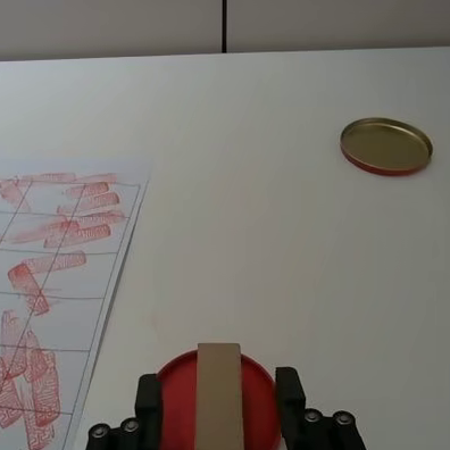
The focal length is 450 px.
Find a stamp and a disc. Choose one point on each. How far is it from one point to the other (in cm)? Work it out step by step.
Stamp: pixel (219, 407), depth ≈ 16.3 cm
Disc: pixel (173, 411), depth ≈ 18.5 cm
Gap in the image plane ≈ 2.1 cm
Depth gap = 18.5 − 16.3 = 2.2 cm
Distance = √(gap in the image plane² + depth gap²) = √(2.1² + 2.2²) = 3.0 cm
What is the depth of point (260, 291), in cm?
26.1
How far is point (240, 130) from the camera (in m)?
0.351
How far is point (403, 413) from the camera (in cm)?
21.6
